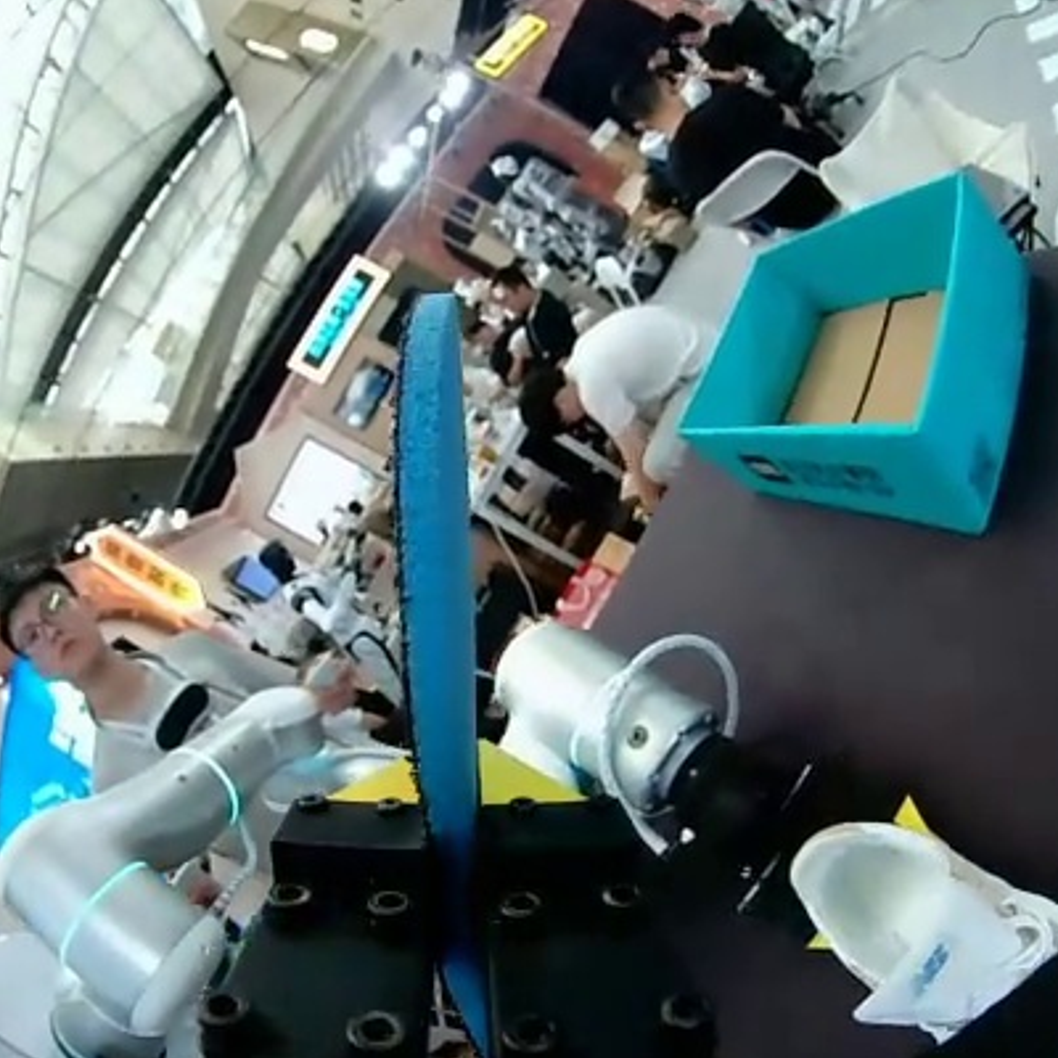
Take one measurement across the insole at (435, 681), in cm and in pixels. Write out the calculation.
Physical span ≈ 1.0 cm
Edge pixels: (406, 683), (475, 680)
Apparent span = √((475 − 406)² + (683 − 680)²) = 69 px
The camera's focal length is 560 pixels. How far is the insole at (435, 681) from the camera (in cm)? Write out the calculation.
Depth = focal length × physical span / apparent span = 560 × 1.0 / 69 = 8.1 cm
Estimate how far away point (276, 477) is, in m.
7.290
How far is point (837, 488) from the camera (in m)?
0.445
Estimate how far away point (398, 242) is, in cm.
655.3
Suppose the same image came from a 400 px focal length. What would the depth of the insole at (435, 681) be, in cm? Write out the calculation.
Depth = focal length × physical span / apparent span = 400 × 1.0 / 69 = 5.8 cm
